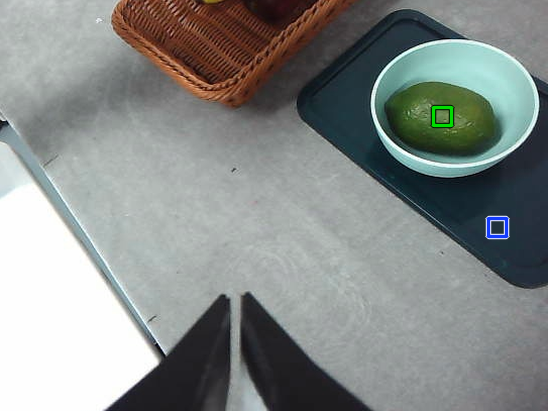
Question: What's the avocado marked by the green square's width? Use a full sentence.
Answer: The avocado marked by the green square is approximately 5.7 centimetres in width.

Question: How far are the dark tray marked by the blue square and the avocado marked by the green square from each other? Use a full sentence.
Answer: The distance of the dark tray marked by the blue square from the avocado marked by the green square is about 9.9 centimetres.

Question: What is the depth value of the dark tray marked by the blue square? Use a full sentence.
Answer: The dark tray marked by the blue square has a depth from the camera of 36.2 centimetres.

